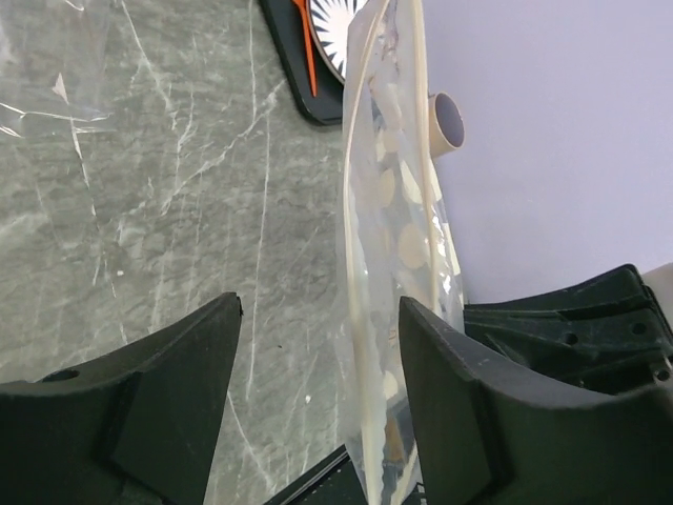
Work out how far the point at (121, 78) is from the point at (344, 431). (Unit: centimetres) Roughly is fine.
45 cm.

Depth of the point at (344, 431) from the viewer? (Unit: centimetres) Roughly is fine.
50 cm.

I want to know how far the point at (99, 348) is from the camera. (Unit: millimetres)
330 mm.

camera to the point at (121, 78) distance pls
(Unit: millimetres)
380 mm.

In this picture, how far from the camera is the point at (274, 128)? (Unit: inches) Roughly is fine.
20 in.

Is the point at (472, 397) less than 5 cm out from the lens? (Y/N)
N.

